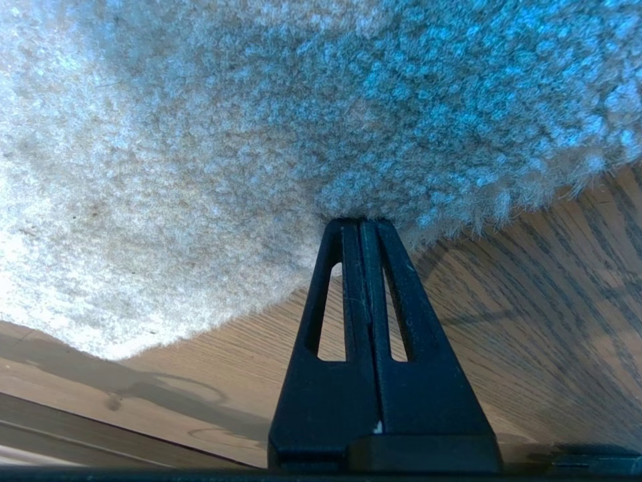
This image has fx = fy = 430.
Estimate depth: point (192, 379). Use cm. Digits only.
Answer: 31.2
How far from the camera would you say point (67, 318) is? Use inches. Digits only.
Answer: 9.7
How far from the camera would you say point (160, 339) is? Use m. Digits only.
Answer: 0.245
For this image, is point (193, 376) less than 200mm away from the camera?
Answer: nope
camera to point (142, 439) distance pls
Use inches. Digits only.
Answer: 25.3
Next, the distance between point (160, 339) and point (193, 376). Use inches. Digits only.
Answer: 2.8
